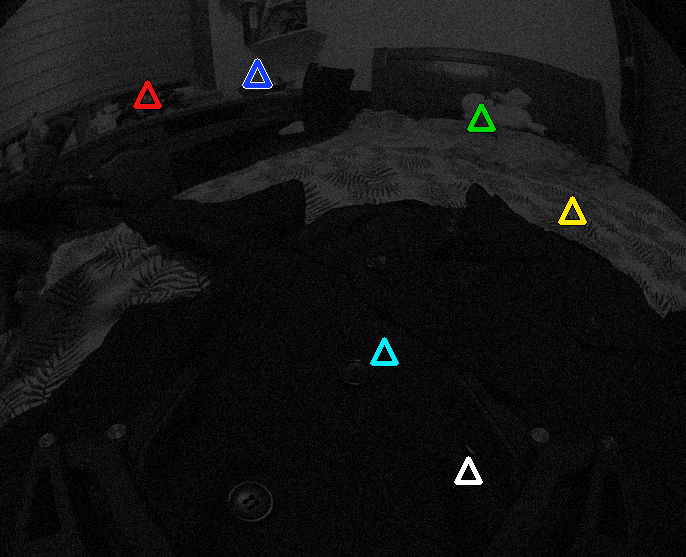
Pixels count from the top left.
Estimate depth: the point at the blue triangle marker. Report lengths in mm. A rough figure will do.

1708 mm

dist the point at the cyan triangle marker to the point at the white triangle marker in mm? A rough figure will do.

99 mm

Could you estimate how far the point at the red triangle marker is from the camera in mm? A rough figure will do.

1120 mm

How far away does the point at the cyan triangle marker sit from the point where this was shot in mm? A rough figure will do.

195 mm

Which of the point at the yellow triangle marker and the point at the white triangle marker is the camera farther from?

The point at the yellow triangle marker

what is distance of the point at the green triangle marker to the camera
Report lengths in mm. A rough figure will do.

1187 mm

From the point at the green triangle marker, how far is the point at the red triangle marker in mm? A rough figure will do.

1817 mm

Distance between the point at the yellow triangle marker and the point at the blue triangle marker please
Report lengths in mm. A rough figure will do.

2178 mm

